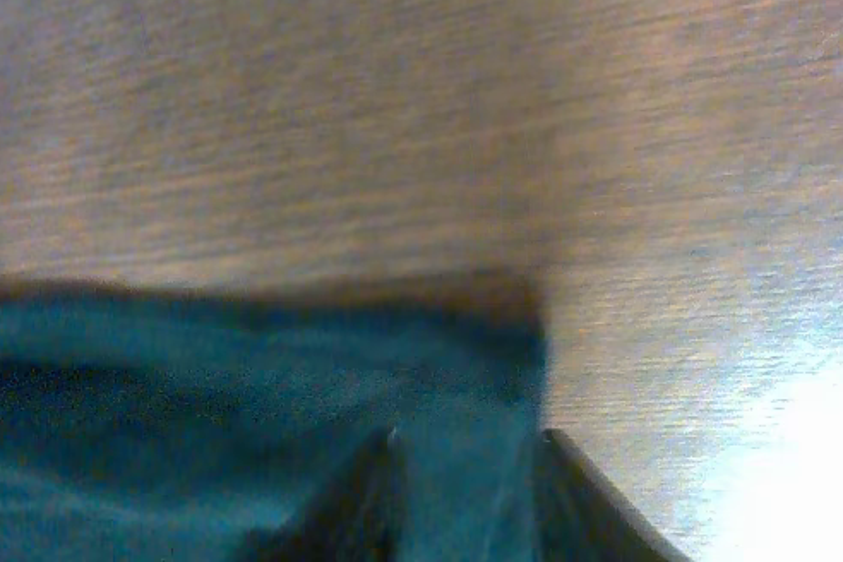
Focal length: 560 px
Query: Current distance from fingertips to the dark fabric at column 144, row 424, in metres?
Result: Roughly 0.110m.
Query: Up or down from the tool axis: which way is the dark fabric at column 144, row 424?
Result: Down.
